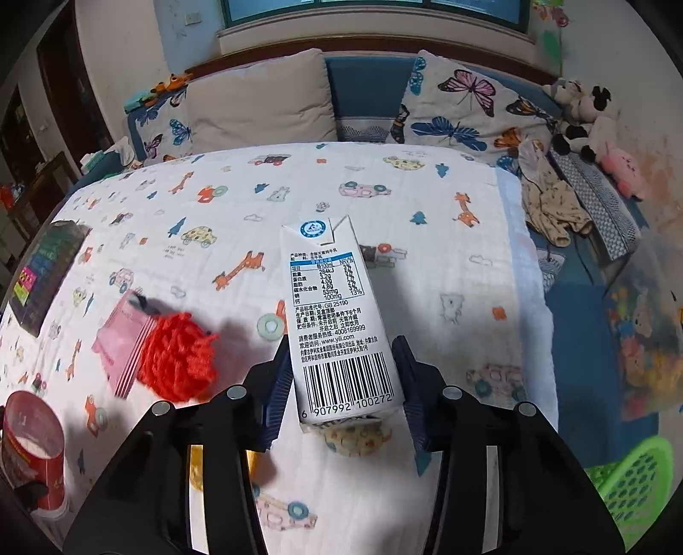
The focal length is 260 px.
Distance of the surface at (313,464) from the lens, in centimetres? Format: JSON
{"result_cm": 12.4}
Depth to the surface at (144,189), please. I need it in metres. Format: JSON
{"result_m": 0.327}
